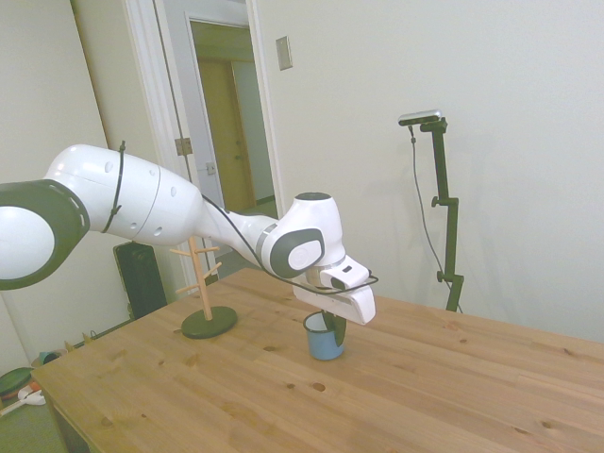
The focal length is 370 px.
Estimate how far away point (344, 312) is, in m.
0.732
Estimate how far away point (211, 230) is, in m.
0.655
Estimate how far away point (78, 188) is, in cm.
42.3
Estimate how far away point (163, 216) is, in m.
0.479
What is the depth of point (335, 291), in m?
0.709
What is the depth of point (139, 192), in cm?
45.8
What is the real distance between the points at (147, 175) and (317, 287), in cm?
39.7
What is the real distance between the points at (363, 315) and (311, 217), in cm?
20.8
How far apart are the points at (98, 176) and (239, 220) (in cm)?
29.3
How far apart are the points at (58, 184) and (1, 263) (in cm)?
9.7
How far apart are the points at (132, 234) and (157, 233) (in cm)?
3.0
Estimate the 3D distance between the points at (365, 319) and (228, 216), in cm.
31.5
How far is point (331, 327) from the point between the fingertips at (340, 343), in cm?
5.0
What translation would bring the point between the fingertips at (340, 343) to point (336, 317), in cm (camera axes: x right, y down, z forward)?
-1.3, -6.9, -4.7
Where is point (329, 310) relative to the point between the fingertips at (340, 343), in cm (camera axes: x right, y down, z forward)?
-2.6, -8.1, -4.0
